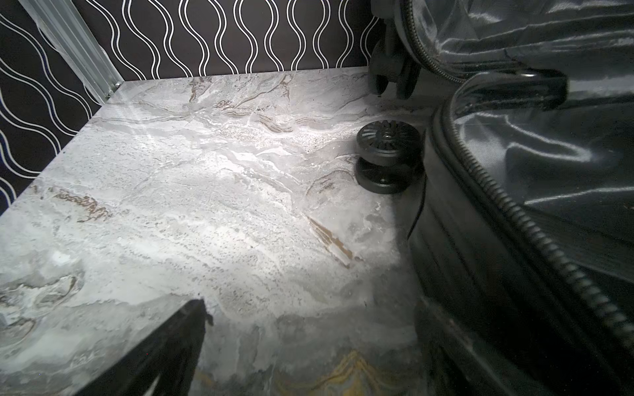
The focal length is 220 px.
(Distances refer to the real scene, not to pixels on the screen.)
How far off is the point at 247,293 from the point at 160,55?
1.351 feet

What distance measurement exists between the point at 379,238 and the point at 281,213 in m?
0.083

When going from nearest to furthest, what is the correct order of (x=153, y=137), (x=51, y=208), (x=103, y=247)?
(x=103, y=247)
(x=51, y=208)
(x=153, y=137)

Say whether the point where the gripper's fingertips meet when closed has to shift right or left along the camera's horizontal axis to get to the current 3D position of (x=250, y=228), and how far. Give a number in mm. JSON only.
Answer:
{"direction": "left", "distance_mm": 52}

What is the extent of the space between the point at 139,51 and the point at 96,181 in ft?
0.875

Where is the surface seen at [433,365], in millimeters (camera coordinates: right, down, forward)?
(43, 59, 80)

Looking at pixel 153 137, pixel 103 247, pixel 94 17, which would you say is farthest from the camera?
pixel 94 17

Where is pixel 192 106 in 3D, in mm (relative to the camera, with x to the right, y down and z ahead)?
(-160, -104, 293)

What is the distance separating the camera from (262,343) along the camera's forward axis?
0.436 feet

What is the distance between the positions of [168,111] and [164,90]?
2.28 inches

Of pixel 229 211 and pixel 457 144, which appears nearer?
pixel 457 144

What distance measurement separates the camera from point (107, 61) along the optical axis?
368 millimetres

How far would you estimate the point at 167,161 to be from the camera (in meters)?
0.230

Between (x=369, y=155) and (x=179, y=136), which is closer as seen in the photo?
(x=369, y=155)

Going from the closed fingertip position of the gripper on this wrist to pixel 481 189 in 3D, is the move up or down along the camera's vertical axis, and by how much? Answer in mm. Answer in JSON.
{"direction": "up", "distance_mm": 51}

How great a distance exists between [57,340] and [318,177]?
0.204m

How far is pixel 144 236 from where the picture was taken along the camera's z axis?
177mm

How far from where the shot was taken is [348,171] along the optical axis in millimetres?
219

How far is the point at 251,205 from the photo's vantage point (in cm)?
19.5

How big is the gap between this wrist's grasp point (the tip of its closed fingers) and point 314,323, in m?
0.052

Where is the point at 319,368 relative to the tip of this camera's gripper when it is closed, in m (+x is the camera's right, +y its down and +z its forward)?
(0.003, 0.044, 0.030)

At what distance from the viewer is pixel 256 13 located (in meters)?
0.341

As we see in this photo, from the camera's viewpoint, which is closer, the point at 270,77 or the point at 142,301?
the point at 142,301

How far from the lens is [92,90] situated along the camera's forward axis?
1.190ft

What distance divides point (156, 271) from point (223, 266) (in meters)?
0.048

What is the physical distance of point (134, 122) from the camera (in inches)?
10.71

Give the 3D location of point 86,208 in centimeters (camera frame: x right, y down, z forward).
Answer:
(-20.0, 1.5, 19.4)
